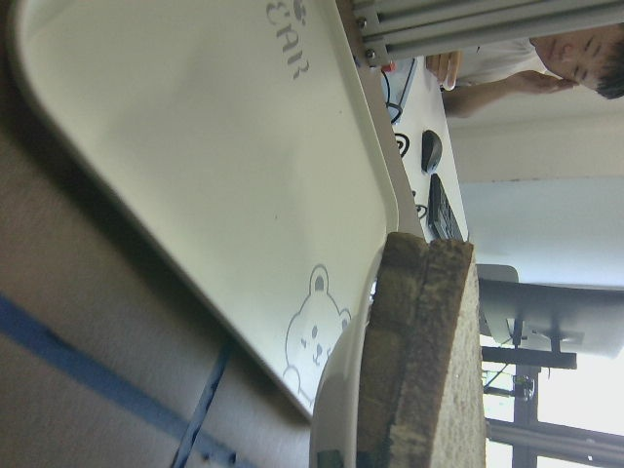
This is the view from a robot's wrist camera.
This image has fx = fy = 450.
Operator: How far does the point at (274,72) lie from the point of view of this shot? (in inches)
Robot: 12.2 inches from the camera.
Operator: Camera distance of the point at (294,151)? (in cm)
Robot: It's roughly 33.1 centimetres from the lens.
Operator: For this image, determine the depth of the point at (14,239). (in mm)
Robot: The point at (14,239) sits about 159 millimetres away.
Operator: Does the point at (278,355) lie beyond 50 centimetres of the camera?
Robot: Nope.
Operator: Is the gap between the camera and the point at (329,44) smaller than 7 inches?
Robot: Nope.
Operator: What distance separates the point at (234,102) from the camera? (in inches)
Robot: The camera is 10.6 inches from the point at (234,102).
